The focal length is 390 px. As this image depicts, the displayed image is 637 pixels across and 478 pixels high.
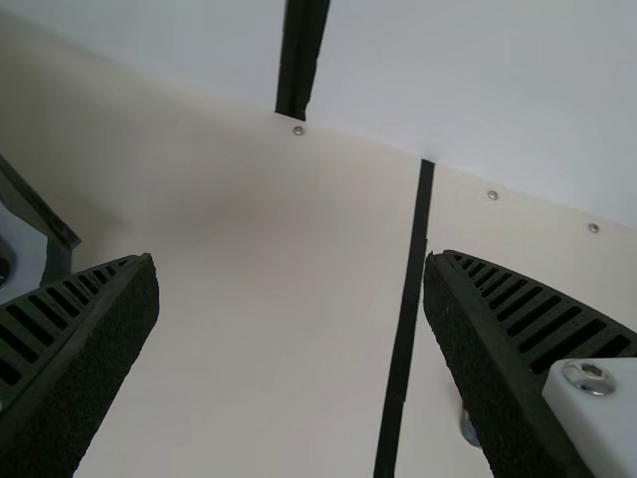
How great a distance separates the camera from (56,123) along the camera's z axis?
42.1cm

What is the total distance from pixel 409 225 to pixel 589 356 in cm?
38.2

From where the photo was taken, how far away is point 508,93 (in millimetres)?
392

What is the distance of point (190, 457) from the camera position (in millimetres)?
305

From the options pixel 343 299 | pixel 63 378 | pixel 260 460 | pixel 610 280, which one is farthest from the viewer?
pixel 610 280

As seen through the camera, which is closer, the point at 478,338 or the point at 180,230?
the point at 478,338

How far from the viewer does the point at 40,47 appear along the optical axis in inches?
18.26

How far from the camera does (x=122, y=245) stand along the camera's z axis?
373mm

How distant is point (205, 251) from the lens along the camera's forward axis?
38.6cm

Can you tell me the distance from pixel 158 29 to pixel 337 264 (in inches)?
12.69

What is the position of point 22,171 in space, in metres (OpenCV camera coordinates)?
(-0.298, -0.067, 0.388)

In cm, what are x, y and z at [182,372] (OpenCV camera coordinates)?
(-11.7, 11.5, 33.2)

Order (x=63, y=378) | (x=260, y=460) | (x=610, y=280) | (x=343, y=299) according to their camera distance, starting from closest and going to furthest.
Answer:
(x=63, y=378), (x=260, y=460), (x=343, y=299), (x=610, y=280)

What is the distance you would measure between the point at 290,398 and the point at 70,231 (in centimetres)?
22.0

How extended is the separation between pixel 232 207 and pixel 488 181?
32.2 cm

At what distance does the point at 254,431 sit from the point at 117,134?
339 millimetres

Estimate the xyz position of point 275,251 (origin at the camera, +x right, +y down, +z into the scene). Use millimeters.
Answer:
(-45, 13, 400)

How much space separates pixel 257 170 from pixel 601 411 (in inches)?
16.31

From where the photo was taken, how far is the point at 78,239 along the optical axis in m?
0.285

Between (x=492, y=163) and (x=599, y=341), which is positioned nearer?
(x=599, y=341)

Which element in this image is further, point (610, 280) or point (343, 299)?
point (610, 280)

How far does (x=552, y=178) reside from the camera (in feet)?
1.551

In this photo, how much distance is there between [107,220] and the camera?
0.382 meters
